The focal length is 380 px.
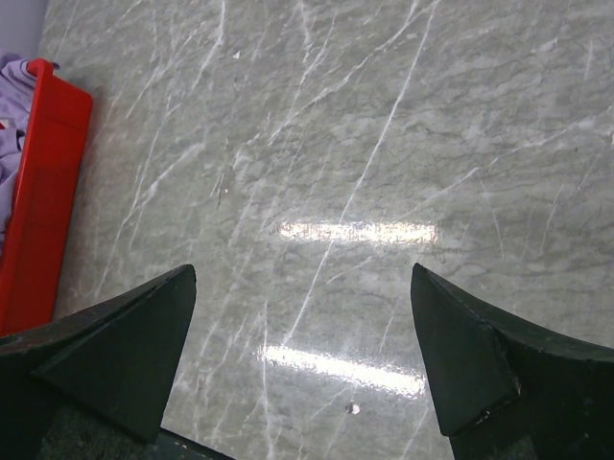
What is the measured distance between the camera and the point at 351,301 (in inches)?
12.30

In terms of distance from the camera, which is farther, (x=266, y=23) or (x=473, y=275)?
(x=266, y=23)

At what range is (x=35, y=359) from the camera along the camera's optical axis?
0.216ft

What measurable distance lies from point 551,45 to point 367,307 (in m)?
0.236

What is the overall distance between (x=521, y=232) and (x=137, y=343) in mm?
249

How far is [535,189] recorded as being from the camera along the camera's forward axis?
259mm

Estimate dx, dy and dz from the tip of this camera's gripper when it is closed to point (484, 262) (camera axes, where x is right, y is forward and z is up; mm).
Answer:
(126, 119, -6)

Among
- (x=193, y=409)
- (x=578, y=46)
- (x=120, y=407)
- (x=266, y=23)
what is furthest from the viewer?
(x=266, y=23)

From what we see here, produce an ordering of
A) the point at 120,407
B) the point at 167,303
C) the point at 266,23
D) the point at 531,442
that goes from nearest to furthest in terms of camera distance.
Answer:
the point at 531,442 < the point at 120,407 < the point at 167,303 < the point at 266,23

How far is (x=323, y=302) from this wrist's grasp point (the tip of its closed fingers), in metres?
0.181

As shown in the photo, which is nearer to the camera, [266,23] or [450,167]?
[450,167]

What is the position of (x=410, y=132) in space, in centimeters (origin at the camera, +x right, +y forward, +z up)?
(7.9, 31.0, 7.9)

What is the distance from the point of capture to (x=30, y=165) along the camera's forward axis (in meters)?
0.480

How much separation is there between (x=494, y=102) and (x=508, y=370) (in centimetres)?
26.1

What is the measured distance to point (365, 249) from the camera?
31.4 centimetres

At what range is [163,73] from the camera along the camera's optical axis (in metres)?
0.489

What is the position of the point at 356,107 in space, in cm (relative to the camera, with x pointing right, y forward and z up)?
(3.8, 33.9, 10.9)

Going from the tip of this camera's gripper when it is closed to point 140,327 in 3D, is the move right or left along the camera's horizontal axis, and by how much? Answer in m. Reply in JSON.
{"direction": "left", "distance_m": 0.043}

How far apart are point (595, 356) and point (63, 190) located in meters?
0.618

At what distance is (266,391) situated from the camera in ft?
1.111

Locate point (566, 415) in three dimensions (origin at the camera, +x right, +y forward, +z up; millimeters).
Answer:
(39, 58, -29)

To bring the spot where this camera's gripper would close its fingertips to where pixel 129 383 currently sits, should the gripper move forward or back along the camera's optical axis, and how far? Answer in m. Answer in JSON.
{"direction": "back", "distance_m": 0.051}

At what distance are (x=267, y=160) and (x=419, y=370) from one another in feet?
0.778

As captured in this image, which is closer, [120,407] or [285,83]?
[120,407]

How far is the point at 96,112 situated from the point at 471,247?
0.552 m

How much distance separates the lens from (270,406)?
33.5 cm

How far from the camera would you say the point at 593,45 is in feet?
0.839
